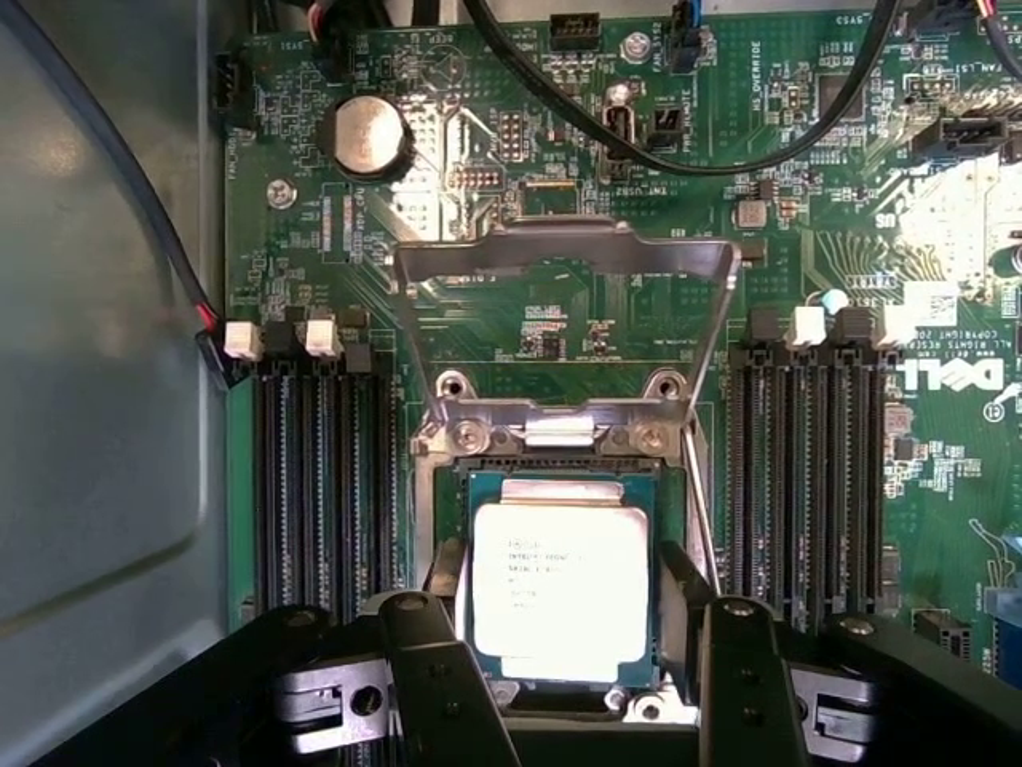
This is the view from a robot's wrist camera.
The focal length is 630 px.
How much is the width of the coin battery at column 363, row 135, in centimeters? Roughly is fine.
Approx. 2 centimeters.

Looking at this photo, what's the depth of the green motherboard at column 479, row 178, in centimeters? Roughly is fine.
Approx. 17 centimeters.

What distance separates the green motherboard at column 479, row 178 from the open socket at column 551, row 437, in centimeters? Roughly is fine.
Approx. 7 centimeters.

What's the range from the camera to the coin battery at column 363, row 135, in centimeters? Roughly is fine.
Approx. 16 centimeters.

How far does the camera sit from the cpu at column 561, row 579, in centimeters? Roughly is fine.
Approx. 15 centimeters.

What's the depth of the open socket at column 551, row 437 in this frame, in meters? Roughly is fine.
Approx. 0.16 meters.

